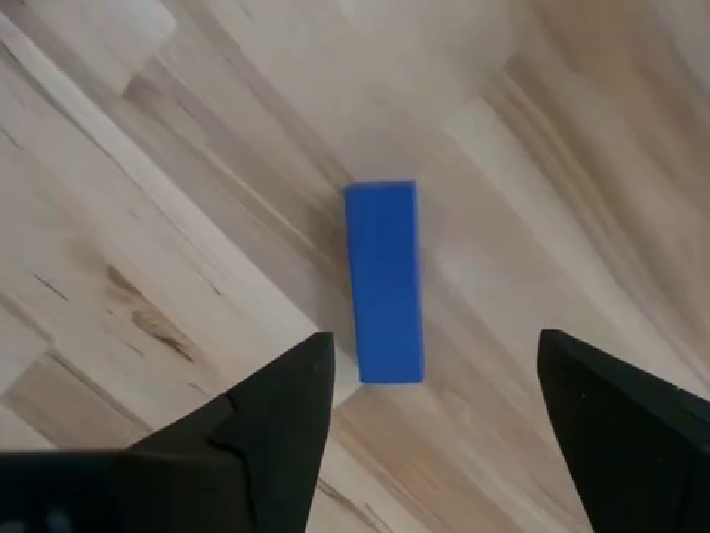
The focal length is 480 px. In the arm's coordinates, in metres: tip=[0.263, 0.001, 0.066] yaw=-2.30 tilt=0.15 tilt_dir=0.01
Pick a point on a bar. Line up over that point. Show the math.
Bar: at (386, 282)
Going straight down, the gripper lands at: (445, 266)
Gap right in the picture ≈ -0.022 m
Gap up in the picture ≈ -0.004 m
Picture right, in the arm's axes = (cos(yaw), sin(yaw)) = (cos(-2.30), sin(-2.30)) = (-0.666, -0.746)
Picture up, in the arm's axes = (-sin(yaw), cos(yaw)) = (0.746, -0.666)
Move = gap right × picture right + gap up × picture up = -0.022 × (-0.666, -0.746) + (-0.004) × (0.746, -0.666) = (0.012, 0.019) m
Target = tip + move = (0.263, 0.001) + (0.012, 0.019) = (0.275, 0.020) m
Distance to move = √(0.012² + 0.019²) = 0.022 m
Lined up to begin with (within 0.02 m)? 0.022 ≥ 0.02, so no
